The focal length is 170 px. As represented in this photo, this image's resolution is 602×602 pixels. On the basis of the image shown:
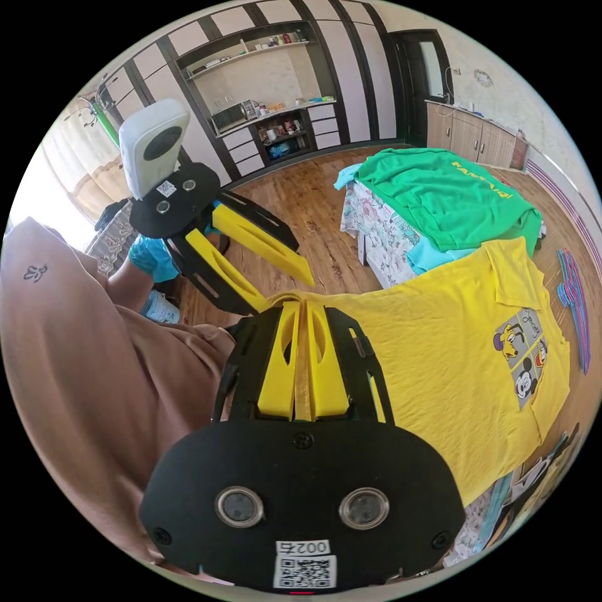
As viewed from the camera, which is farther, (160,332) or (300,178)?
(300,178)

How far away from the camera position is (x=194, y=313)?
3.932 feet

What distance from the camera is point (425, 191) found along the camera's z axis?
350mm

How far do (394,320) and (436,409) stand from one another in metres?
0.15

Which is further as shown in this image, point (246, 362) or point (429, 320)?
point (429, 320)

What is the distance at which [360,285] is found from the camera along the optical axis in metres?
0.93

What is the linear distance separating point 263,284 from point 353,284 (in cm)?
57.9

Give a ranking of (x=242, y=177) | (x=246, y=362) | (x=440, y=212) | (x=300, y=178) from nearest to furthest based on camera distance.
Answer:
(x=246, y=362) < (x=440, y=212) < (x=300, y=178) < (x=242, y=177)

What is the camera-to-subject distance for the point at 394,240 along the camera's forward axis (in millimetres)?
459

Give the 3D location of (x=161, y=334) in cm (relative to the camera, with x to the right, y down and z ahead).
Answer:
(-16.2, 3.4, 16.3)

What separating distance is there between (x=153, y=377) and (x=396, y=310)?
31.3cm

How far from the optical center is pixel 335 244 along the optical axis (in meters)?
1.11

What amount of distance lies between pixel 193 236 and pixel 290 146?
272.0 centimetres

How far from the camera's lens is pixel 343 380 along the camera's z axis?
6.8 cm

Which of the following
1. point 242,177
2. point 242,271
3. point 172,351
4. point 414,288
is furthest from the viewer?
point 242,177

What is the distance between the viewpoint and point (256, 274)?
3.940ft

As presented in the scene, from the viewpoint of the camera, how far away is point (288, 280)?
1.12 meters

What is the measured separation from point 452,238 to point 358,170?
40.1 cm

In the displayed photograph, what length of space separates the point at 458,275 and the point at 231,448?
1.282 ft

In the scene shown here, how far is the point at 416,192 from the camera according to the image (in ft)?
1.19

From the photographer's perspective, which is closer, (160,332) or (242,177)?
(160,332)

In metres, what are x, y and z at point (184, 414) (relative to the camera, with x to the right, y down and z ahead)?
(-0.107, 0.100, 0.120)

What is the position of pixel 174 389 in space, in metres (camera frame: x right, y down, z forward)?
(-0.120, 0.080, 0.128)
